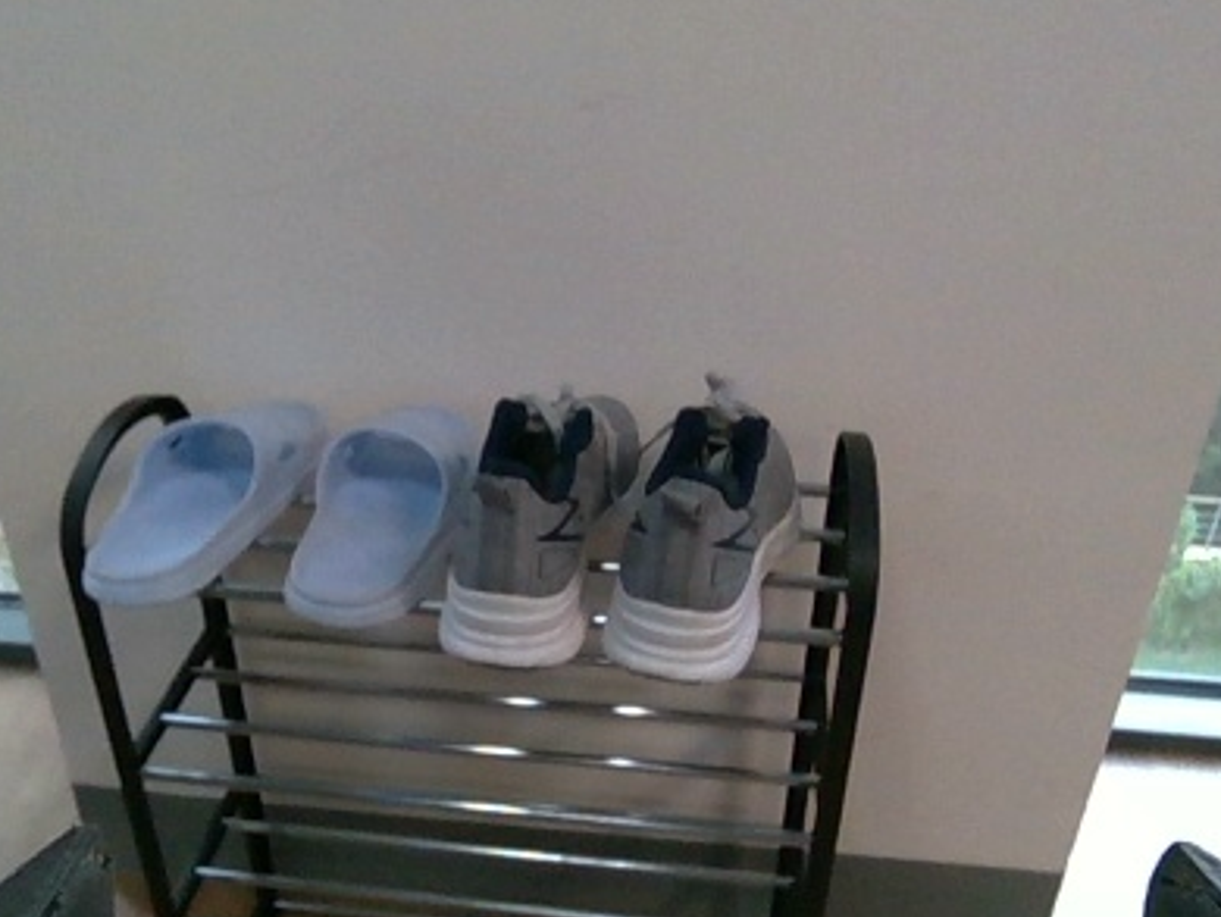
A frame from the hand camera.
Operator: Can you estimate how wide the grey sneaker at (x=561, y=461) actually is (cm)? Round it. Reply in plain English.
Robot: I'd estimate 7 centimeters.
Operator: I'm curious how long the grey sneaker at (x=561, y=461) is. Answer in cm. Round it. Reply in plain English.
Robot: I'd guess 16 centimeters.
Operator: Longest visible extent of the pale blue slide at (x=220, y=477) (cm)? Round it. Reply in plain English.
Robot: close to 17 centimeters
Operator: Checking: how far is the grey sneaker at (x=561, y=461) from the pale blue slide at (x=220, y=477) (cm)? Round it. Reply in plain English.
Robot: Roughly 22 centimeters in a straight line.
